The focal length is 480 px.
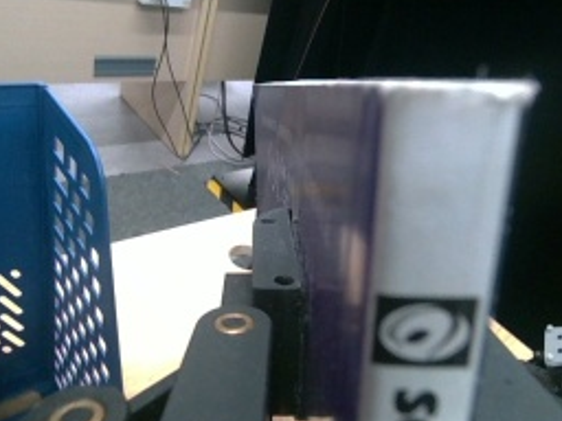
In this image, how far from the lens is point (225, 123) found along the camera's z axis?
2.167 m

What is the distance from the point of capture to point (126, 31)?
148.5 centimetres

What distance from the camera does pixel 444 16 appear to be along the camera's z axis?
1435mm

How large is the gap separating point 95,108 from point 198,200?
733mm

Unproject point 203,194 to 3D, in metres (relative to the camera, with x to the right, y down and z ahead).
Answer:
(-0.295, -0.061, 1.784)

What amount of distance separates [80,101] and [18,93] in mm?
1993

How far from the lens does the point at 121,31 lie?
147.8cm

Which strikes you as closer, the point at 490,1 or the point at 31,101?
the point at 31,101

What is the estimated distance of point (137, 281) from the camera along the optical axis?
1.733 ft

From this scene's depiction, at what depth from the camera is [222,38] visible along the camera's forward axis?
1740mm

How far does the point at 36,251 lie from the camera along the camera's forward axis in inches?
12.56

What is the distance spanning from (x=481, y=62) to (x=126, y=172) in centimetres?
123.3

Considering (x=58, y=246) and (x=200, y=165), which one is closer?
(x=58, y=246)

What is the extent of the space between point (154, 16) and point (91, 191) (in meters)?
1.455

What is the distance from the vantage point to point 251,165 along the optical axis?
2036 millimetres

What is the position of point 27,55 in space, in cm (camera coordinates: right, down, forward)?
(-73.3, -44.7, 134.7)

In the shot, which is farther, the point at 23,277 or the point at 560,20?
the point at 560,20

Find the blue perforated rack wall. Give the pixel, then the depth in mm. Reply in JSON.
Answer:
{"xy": [71, 255], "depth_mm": 281}
